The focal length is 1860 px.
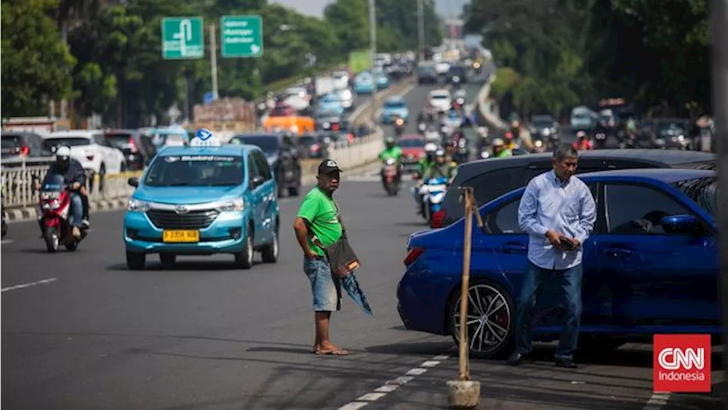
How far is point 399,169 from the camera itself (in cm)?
5019

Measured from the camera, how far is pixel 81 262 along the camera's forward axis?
2648cm

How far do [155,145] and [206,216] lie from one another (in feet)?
115

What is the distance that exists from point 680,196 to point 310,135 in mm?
61687

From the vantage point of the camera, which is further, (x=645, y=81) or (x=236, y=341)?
(x=645, y=81)

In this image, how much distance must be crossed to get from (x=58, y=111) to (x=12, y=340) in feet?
208

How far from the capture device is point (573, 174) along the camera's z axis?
46.4 feet

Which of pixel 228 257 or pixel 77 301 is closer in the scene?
pixel 77 301

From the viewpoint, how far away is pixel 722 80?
725 cm

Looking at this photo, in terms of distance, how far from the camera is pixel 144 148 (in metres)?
57.0

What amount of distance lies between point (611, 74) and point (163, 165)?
4133 centimetres

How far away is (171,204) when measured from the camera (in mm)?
24906

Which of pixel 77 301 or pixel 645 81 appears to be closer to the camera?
pixel 77 301

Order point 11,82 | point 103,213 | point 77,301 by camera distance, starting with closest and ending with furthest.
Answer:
point 77,301, point 103,213, point 11,82

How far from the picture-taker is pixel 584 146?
35.8 m

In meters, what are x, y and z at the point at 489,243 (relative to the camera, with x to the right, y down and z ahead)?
(1.00, 0.30, 14.73)

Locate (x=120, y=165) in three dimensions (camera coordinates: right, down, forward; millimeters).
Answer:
(-6877, -1102, 52625)

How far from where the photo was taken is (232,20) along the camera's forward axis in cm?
7688

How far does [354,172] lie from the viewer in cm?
7581

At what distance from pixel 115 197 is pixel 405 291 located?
33.9 metres

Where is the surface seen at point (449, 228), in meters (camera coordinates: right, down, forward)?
(0.69, 0.19, 15.06)

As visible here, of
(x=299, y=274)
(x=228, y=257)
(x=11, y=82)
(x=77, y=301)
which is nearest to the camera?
(x=77, y=301)

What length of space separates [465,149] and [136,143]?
10.6m
